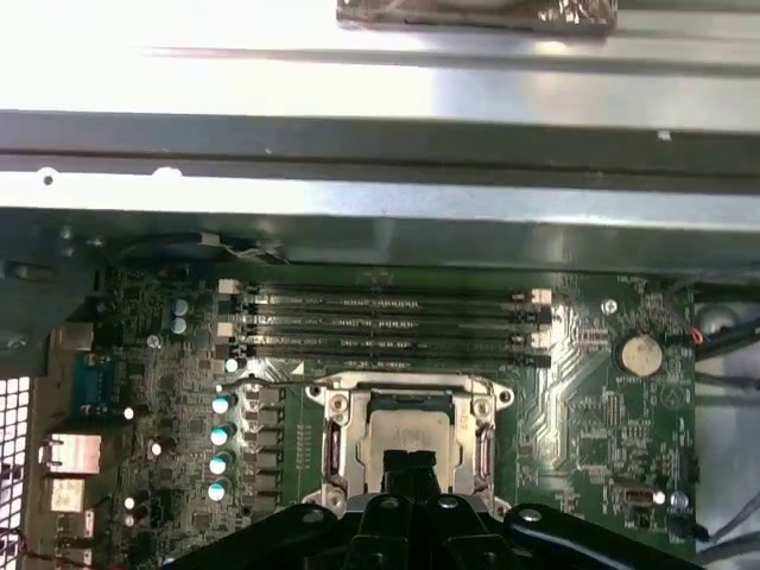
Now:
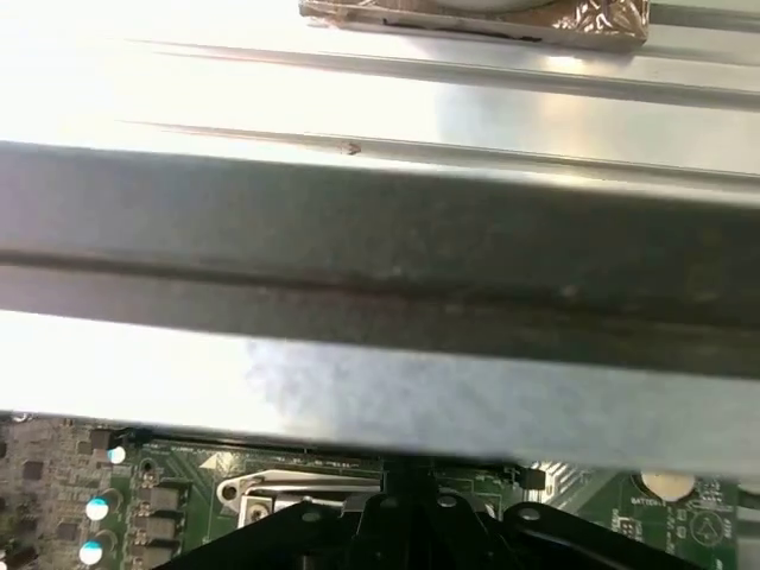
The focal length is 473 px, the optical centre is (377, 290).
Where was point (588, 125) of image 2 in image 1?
[572, 96]
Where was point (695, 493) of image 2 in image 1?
[662, 370]
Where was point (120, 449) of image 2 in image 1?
[233, 360]
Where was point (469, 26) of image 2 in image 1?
[473, 21]
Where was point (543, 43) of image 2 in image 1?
[534, 31]
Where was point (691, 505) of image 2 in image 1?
[660, 379]
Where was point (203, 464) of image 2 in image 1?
[294, 371]
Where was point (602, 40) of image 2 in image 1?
[581, 27]
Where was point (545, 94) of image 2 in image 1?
[537, 73]
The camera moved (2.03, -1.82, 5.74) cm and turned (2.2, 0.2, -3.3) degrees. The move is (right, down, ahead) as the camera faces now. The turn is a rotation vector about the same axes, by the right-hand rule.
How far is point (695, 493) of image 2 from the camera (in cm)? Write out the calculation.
Match in image 1: (662, 370)
Lens distortion: small
Corrected for the turn = (662, 370) rotated by (-2.2, -0.2, 3.3) degrees = (656, 405)
Shift in y = 405 − 493 = -88 px
Pixels from centre = 405 − 290 = 115 px
Depth = (focal length × move down − pixels from centre × move ahead) ÷ shift = (473 × (-1.82) − 115 × 5.74) ÷ (-88) = (-860.86 − 660.1) ÷ (-88) = -1520.96 ÷ (-88) = 17.3 cm
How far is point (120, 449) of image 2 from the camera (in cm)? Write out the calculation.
Match in image 1: (233, 360)
Lens distortion: small
Corrected for the turn = (233, 360) rotated by (-2.2, -0.2, 3.3) degrees = (226, 370)
Shift in x = 226 − 120 = 106 px
Pixels from centre = 226 − 377 = -151 px
Depth = (focal length × move right − pixels from centre × move ahead) ÷ shift = (473 × 2.03 − (-151) × 5.74) ÷ 106 = (960.19 − (-866.74)) ÷ 106 = 1826.93 ÷ 106 = 17.2 cm
